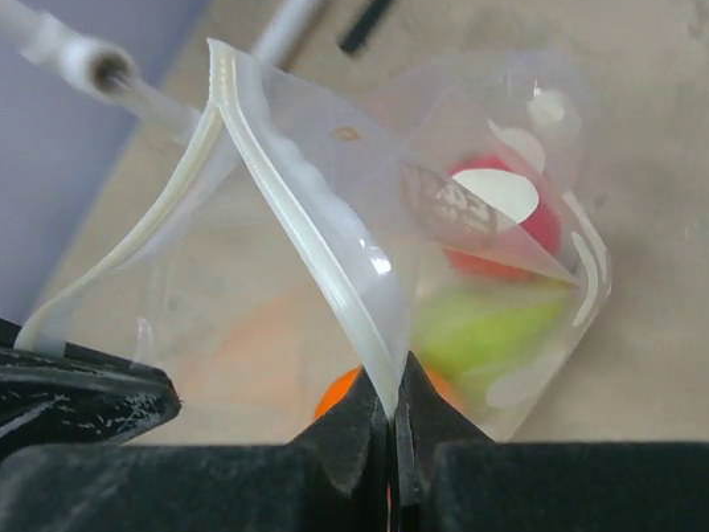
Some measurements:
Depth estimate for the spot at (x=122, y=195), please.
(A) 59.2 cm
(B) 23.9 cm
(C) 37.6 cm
(A) 59.2 cm
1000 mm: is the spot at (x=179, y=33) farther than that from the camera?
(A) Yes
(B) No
(B) No
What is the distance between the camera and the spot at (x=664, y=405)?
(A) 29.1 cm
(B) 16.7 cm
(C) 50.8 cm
(A) 29.1 cm
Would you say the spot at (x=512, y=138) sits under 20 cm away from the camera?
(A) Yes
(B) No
(B) No
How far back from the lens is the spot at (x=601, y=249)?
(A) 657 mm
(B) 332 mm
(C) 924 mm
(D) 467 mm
(B) 332 mm
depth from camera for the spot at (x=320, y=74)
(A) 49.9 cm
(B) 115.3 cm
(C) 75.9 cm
(A) 49.9 cm
